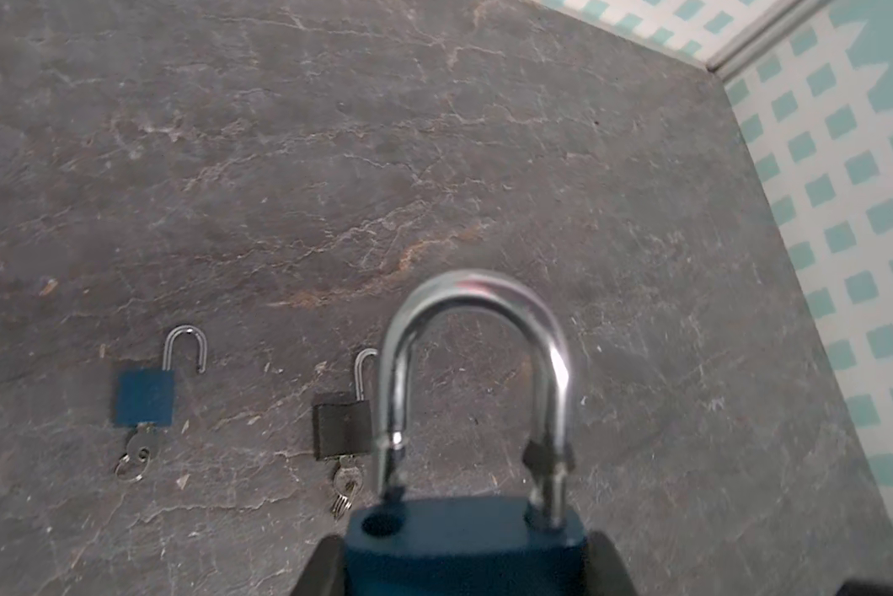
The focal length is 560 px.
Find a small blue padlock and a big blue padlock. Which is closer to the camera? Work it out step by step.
Small blue padlock: pixel (144, 395), depth ≈ 27.5 cm
Big blue padlock: pixel (458, 571), depth ≈ 8.2 cm
Compare the depths: 8.2 < 27.5
Closer: big blue padlock
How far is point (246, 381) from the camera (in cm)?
31.0
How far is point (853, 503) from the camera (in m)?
0.545
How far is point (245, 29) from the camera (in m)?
0.404
